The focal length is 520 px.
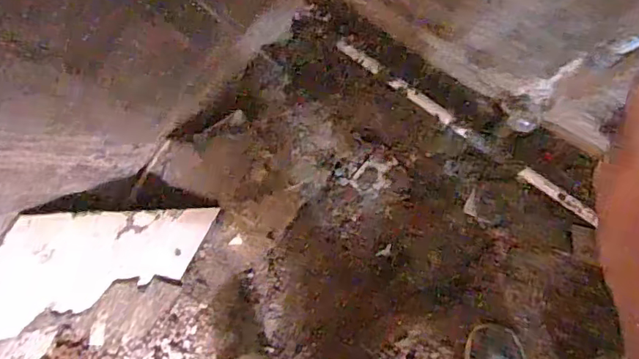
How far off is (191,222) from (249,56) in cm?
34.4

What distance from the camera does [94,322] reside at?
3.021 ft

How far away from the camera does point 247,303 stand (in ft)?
3.82

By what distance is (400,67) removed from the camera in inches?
45.41

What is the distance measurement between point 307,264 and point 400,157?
33.5cm

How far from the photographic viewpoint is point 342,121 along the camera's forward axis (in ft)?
4.00

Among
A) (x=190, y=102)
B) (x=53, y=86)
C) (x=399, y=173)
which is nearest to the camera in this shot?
(x=53, y=86)

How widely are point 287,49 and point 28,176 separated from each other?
2.006ft

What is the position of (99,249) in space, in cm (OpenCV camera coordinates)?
(-34.2, 10.6, 82.2)

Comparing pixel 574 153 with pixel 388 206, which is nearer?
pixel 574 153

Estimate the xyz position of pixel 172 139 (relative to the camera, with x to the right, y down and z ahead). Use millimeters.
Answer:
(-262, -74, 926)

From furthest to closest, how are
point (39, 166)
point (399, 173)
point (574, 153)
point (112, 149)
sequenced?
1. point (399, 173)
2. point (574, 153)
3. point (112, 149)
4. point (39, 166)

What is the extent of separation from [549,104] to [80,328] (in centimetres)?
95.0

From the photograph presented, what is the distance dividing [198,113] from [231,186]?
18.3 centimetres

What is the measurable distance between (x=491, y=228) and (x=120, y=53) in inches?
33.45

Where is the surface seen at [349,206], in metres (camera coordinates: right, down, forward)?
(0.075, 0.060, 1.263)

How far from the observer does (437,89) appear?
1141mm

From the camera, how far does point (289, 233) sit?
125.1 centimetres

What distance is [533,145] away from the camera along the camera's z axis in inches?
41.95

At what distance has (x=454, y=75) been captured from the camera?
1081mm

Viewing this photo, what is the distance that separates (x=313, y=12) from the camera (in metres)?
1.11

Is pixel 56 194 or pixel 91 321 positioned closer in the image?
pixel 56 194

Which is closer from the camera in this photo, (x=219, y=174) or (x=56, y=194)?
(x=56, y=194)
